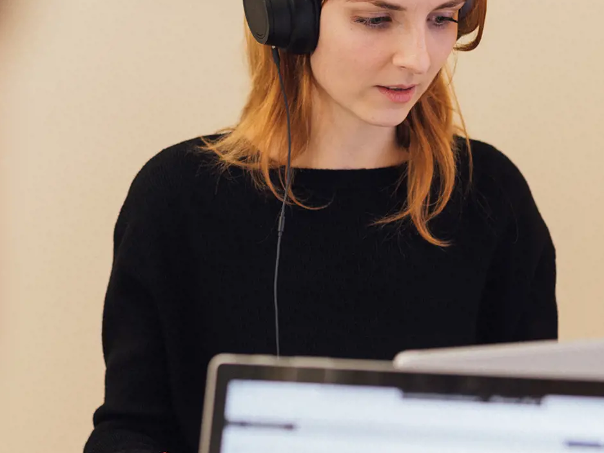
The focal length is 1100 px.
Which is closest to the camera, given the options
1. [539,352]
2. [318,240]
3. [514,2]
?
[539,352]

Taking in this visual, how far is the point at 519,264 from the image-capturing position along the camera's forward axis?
1292 mm

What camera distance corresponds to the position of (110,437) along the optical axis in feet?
3.54

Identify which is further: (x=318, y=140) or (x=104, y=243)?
(x=104, y=243)

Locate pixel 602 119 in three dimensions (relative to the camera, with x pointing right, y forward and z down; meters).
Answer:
(0.43, 1.58, -0.15)

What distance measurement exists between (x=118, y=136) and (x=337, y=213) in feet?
1.60

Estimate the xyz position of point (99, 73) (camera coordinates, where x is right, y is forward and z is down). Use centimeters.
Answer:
(-29, 157, -22)

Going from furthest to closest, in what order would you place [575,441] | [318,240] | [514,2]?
[514,2]
[318,240]
[575,441]

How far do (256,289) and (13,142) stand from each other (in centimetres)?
56

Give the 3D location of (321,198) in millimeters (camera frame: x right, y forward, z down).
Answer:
(22, 1233, -31)

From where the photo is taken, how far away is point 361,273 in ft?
4.00

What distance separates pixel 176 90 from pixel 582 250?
63 cm

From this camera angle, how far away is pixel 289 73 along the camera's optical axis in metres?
1.26

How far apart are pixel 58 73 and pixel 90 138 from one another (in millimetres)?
104

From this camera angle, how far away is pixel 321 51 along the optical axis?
3.81 ft

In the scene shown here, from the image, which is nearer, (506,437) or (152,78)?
(506,437)

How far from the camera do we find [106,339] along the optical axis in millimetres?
1214

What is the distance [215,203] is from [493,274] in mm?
338

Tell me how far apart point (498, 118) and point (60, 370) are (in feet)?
2.46

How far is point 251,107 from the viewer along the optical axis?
51.1 inches

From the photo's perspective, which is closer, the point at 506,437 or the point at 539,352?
the point at 506,437

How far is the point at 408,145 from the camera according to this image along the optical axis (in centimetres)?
129

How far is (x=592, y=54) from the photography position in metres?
1.57
